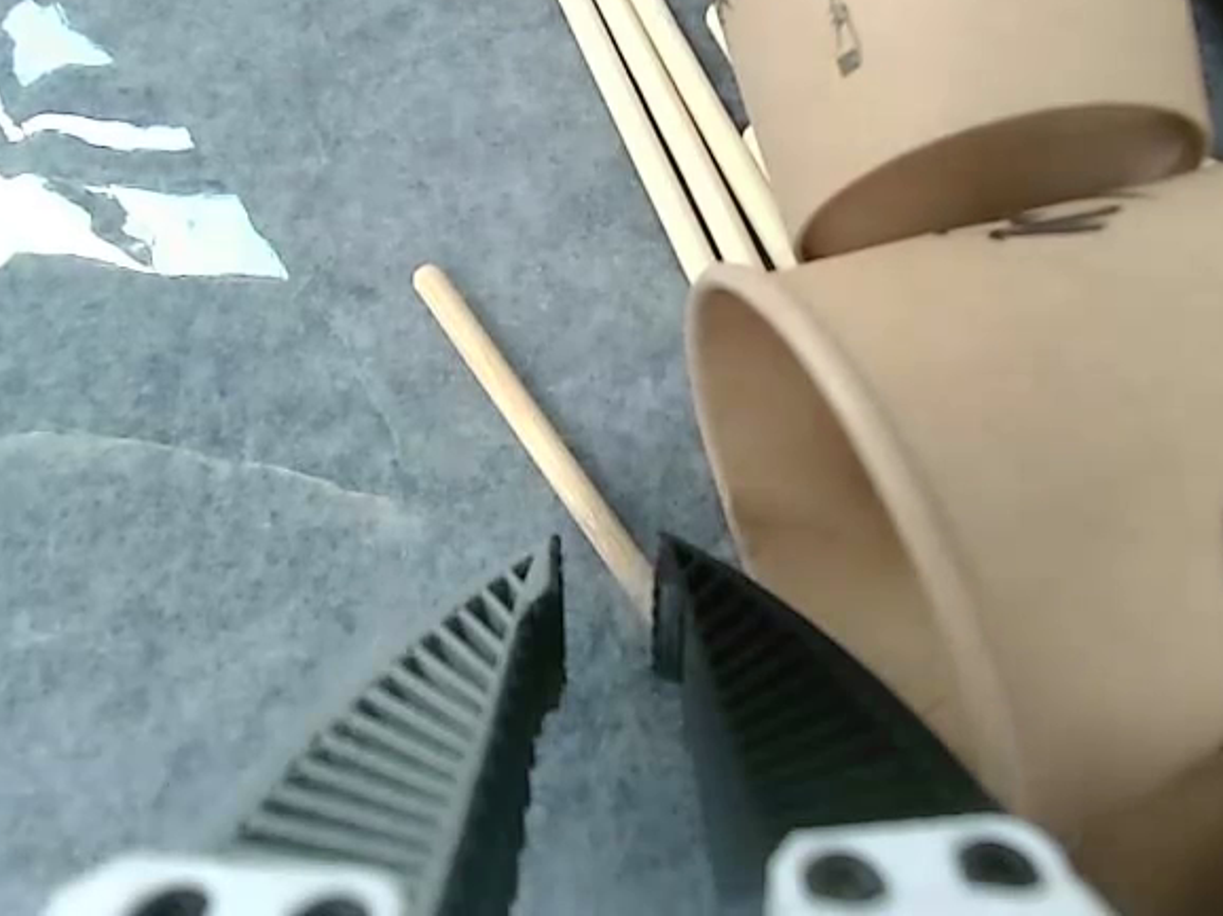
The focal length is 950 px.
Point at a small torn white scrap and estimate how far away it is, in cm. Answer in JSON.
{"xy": [115, 134], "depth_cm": 17.3}
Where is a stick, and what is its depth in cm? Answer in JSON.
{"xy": [538, 434], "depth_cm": 15.4}
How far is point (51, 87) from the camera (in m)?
0.177
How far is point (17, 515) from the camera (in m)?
0.155
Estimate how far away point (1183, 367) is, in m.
0.084
